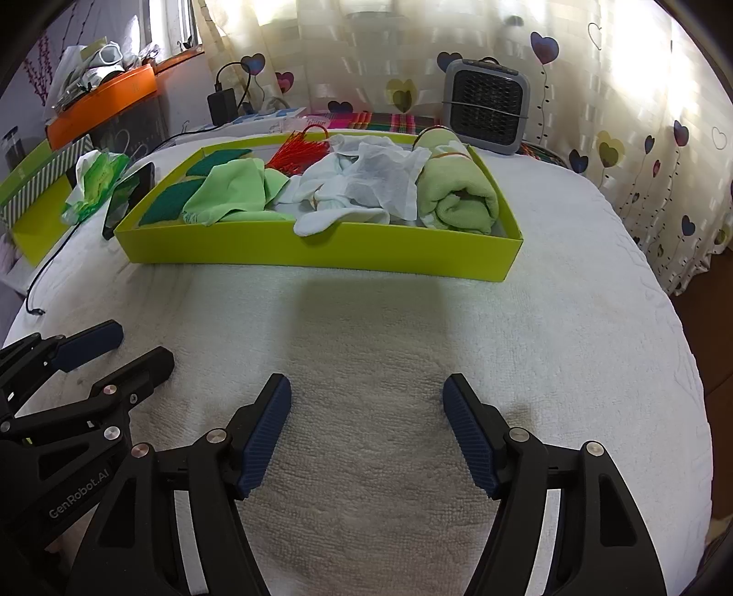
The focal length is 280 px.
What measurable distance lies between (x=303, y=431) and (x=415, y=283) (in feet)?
0.317

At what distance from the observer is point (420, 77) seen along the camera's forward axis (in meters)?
0.353

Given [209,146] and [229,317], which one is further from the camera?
[209,146]

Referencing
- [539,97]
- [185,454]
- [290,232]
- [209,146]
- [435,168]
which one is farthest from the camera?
[539,97]

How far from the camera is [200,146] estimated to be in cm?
32.9

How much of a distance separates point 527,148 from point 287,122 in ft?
1.305

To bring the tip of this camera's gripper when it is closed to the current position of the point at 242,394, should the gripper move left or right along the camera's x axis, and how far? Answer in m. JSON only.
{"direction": "left", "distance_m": 0.057}

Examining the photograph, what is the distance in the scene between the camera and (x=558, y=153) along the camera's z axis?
378 millimetres

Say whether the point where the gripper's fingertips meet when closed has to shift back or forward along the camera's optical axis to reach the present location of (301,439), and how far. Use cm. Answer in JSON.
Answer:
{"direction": "back", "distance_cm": 2.4}

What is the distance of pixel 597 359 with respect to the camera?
12.3cm

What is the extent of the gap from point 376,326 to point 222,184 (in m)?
0.128

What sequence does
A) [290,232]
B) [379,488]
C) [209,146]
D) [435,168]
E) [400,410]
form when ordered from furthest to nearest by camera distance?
[209,146] → [435,168] → [290,232] → [400,410] → [379,488]

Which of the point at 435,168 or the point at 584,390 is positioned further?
the point at 435,168

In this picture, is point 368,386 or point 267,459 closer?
point 267,459

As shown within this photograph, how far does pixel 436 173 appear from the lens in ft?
0.505

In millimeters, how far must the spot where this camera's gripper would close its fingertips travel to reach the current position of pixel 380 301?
45

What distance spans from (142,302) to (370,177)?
17.1 cm

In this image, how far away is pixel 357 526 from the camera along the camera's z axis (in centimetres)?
8.3

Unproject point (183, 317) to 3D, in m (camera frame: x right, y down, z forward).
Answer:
(-0.107, 0.006, 0.142)

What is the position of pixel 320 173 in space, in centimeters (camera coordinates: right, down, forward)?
(-2.8, -8.6, 16.5)

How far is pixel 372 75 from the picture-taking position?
36.6 cm

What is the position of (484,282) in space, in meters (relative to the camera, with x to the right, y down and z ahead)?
(0.071, -0.015, 0.156)

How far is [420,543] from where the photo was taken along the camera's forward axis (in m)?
0.078

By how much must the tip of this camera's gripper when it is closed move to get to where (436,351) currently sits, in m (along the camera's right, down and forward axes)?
(0.033, -0.016, 0.001)

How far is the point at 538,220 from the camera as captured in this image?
20.4cm

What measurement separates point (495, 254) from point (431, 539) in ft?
0.452

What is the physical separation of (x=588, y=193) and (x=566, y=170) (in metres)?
0.080
